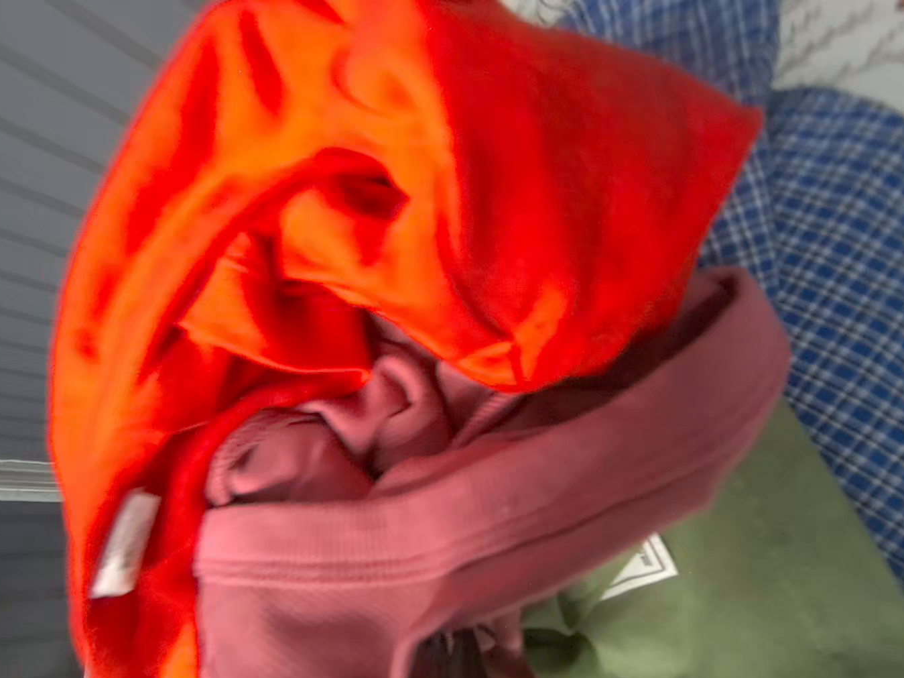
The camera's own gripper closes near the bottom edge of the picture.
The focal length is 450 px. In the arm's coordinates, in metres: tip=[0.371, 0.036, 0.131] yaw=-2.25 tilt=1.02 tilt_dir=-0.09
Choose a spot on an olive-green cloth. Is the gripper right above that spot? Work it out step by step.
Olive-green cloth: at (779, 638)
Going straight down, the gripper lands at: (616, 608)
Error right in the image ~ 0.047 m
Error up in the image ~ -0.004 m
Image right, in the arm's axes = (cos(yaw), sin(yaw)) = (cos(-2.25), sin(-2.25)) = (-0.628, -0.778)
Image up, in the arm's axes = (-sin(yaw), cos(yaw)) = (0.778, -0.628)
Move = error right * image right + error up * image up = 0.047 * (-0.628, -0.778) + (-0.004) * (0.778, -0.628) = (-0.033, -0.034) m
New position = tip + move = (0.371, 0.036) + (-0.033, -0.034) = (0.338, 0.002) m
Length of the move = sqrt((-0.033)**2 + (-0.034)**2) = 0.047 m
Lined up (within 0.02 m)? 0.047 >= 0.02, so no
